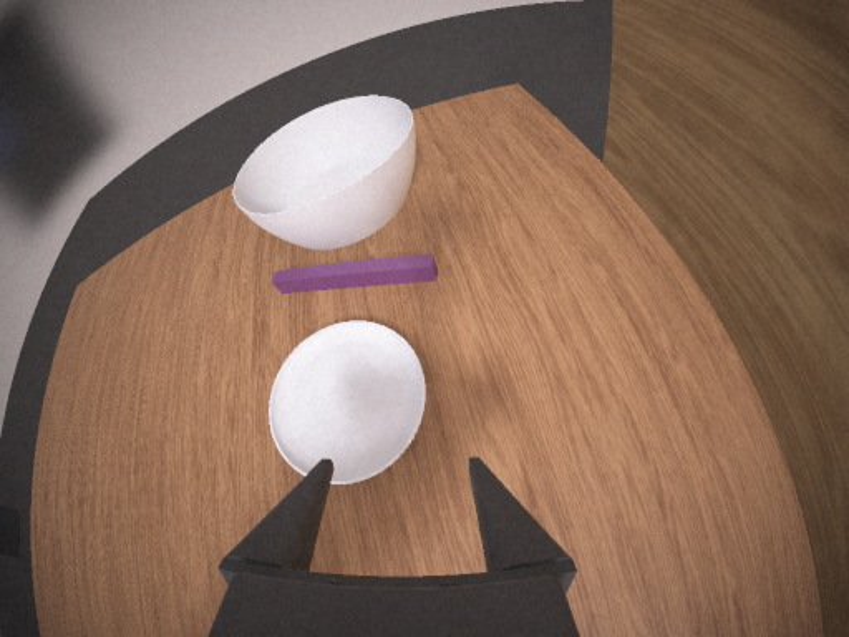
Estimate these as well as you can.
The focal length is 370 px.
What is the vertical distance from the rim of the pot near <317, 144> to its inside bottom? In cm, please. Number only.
8
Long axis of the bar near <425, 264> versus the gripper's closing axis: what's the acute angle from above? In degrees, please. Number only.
6
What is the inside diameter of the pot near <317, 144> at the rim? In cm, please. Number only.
20
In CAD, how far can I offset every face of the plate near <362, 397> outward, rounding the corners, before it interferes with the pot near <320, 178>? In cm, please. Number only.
9
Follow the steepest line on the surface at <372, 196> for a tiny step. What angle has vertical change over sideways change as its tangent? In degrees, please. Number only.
78
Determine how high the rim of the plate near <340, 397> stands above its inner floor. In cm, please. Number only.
1
